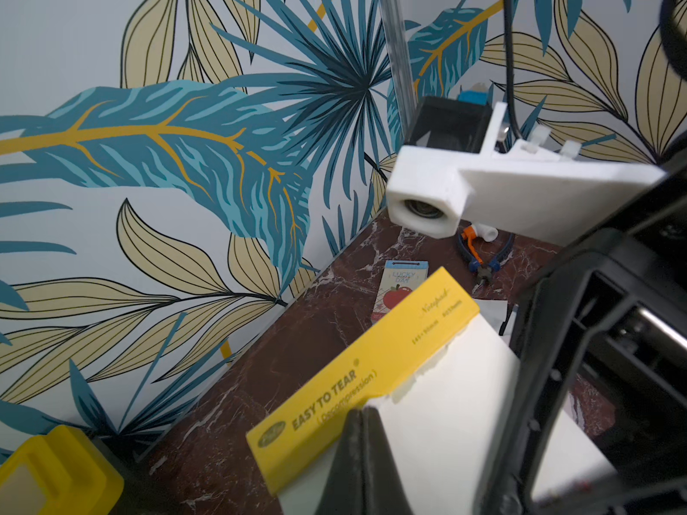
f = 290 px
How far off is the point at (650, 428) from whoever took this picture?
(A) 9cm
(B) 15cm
A
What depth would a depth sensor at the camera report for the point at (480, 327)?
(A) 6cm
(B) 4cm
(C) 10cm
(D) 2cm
C
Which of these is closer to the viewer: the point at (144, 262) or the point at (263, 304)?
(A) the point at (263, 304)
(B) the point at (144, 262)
B
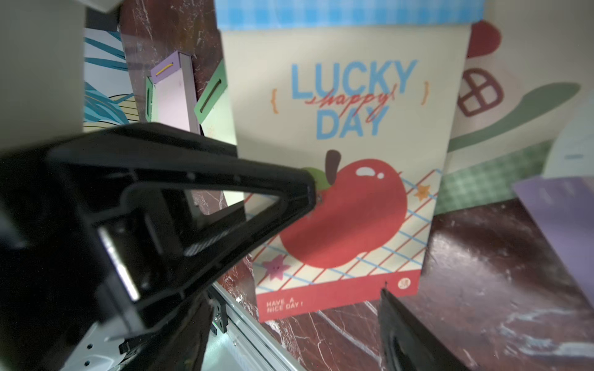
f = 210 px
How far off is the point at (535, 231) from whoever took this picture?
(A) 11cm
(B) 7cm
A
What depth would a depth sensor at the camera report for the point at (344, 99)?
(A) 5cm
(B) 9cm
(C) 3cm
B
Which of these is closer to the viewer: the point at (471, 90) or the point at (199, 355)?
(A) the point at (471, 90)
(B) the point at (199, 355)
B
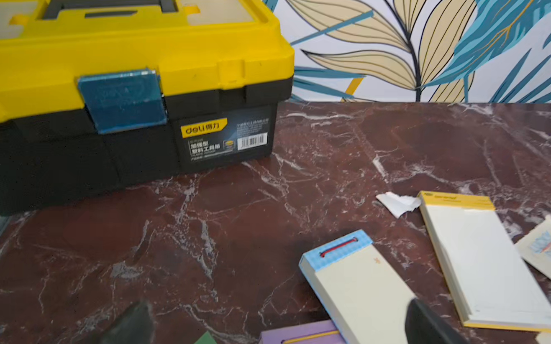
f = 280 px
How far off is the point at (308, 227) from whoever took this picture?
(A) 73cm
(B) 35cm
B
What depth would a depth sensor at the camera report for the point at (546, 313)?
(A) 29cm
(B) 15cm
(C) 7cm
A
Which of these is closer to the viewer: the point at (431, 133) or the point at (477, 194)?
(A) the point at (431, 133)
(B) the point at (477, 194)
B
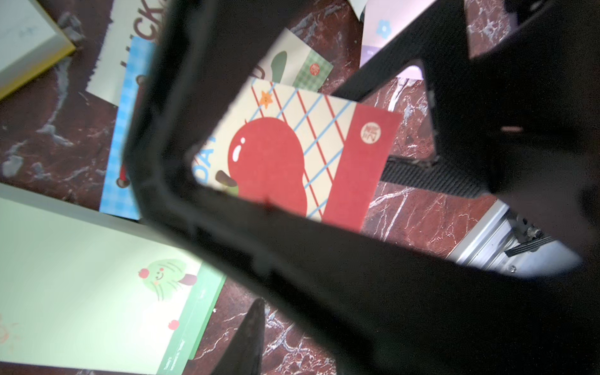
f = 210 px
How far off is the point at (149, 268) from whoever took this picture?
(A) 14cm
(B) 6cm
A
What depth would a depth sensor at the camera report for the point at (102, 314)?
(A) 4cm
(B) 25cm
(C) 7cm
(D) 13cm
D
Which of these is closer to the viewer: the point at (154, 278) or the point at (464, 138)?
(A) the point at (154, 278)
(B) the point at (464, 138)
B
